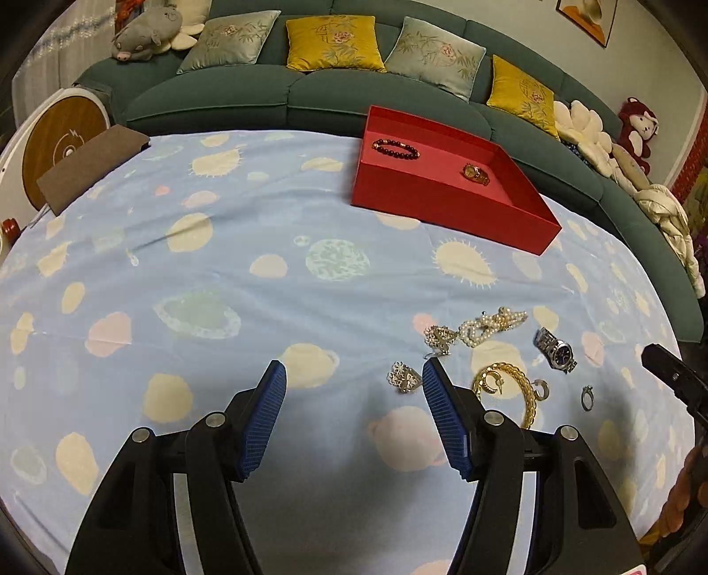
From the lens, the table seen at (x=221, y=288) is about eighteen centimetres away.
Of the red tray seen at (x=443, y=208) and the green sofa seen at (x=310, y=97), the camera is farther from the green sofa.
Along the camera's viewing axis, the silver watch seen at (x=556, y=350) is nineteen centimetres out.
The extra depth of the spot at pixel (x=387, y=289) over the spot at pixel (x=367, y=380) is five centimetres.
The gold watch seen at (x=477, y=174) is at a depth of thirty-five centimetres.
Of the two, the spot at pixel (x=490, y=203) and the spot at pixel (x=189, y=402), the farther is the spot at pixel (x=490, y=203).
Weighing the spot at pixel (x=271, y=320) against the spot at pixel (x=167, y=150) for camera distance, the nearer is the spot at pixel (x=271, y=320).
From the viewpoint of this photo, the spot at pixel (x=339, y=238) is twenty-three centimetres away.
